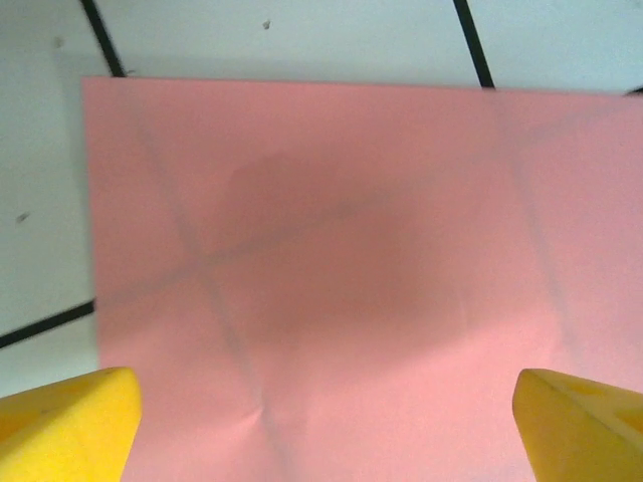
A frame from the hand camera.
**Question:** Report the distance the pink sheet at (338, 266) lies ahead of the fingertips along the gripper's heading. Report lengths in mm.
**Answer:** 37 mm

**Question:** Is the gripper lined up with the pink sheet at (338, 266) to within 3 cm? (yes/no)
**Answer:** Yes

